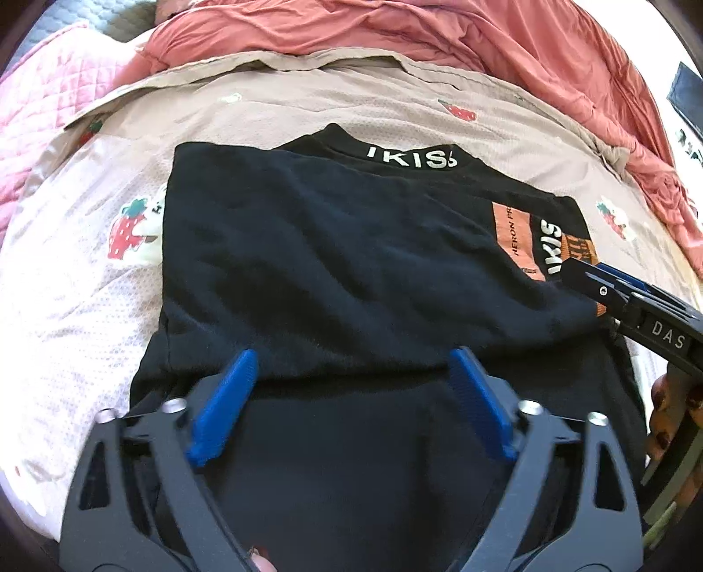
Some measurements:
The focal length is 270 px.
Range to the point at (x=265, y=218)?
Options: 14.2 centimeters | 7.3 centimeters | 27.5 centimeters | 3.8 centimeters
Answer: 14.2 centimeters
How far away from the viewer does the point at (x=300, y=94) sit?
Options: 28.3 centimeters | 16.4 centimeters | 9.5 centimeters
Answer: 28.3 centimeters
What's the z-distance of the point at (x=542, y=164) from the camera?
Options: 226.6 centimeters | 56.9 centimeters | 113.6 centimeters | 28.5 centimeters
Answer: 28.5 centimeters
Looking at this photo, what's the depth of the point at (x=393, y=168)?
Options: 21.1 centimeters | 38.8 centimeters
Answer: 21.1 centimeters
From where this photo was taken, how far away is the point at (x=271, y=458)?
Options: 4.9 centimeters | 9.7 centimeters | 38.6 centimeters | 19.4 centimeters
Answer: 9.7 centimeters
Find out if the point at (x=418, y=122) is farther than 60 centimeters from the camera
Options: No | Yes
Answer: No
